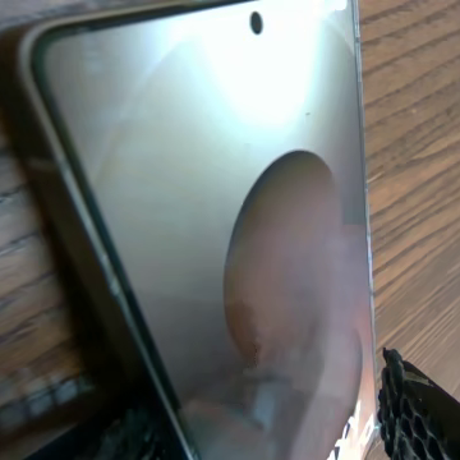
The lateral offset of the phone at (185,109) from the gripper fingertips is 1.5cm left.
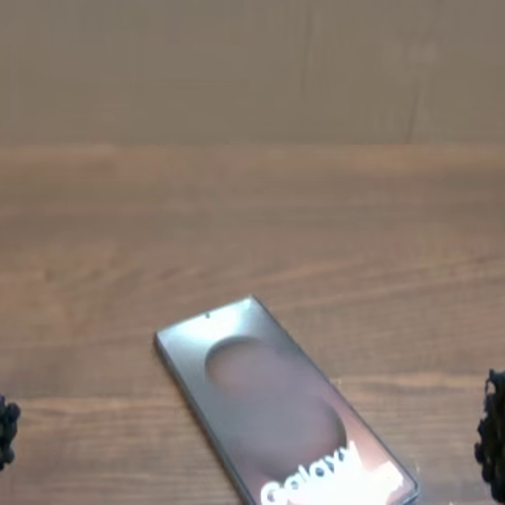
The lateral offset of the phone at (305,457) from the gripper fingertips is 2.9cm right.
